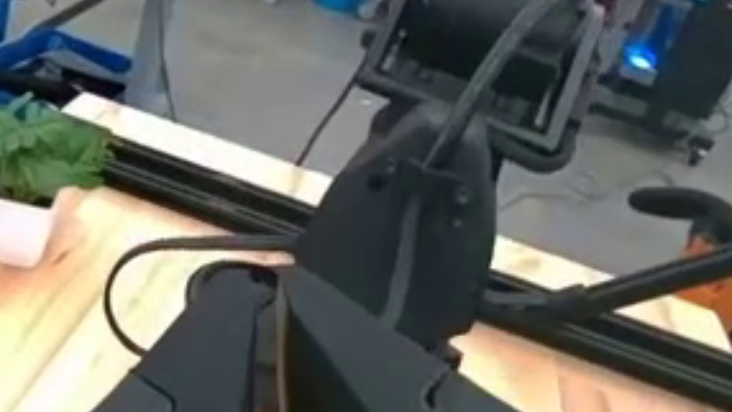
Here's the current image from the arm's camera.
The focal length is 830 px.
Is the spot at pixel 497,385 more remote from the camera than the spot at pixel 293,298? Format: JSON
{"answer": true}
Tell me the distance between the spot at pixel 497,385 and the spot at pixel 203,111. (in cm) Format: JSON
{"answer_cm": 240.1}
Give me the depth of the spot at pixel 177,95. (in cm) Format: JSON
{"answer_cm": 302.2}
